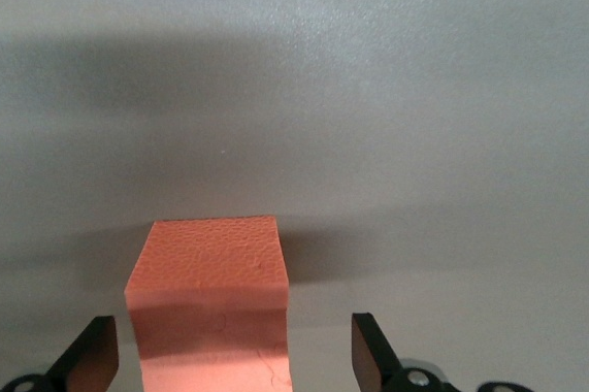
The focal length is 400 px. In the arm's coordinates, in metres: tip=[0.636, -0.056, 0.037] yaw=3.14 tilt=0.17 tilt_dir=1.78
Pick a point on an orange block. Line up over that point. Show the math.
Orange block: at (209, 320)
Going straight down, the gripper lands at: (235, 322)
Offset right in the image ~ -0.008 m
Offset up in the image ~ 0.013 m
Image right, in the arm's axes = (cos(yaw), sin(yaw)) = (cos(3.14), sin(3.14)) = (-1.000, 0.002)
Image up, in the arm's axes = (-sin(yaw), cos(yaw)) = (-0.002, -1.000)
Move = offset right * image right + offset up * image up = -0.008 * (-1.000, 0.002) + 0.013 * (-0.002, -1.000) = (0.008, -0.013) m
Target = tip + move = (0.636, -0.056) + (0.008, -0.013) = (0.644, -0.069) m
Length of the move = sqrt(0.008**2 + (-0.013)**2) = 0.015 m
Lined up already (within 0.02 m)? 0.015 < 0.02, so yes
